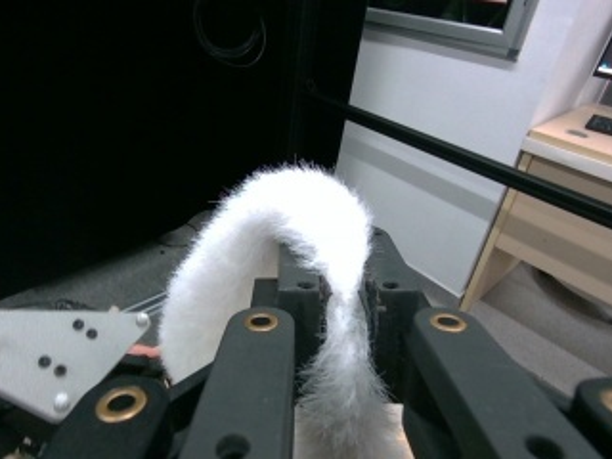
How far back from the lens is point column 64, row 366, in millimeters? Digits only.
182
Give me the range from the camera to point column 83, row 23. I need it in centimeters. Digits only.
111
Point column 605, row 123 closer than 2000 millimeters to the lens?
yes
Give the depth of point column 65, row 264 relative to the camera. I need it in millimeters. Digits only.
1456
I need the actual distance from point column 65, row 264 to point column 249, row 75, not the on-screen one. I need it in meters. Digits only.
0.97
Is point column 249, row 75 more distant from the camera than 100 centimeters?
yes
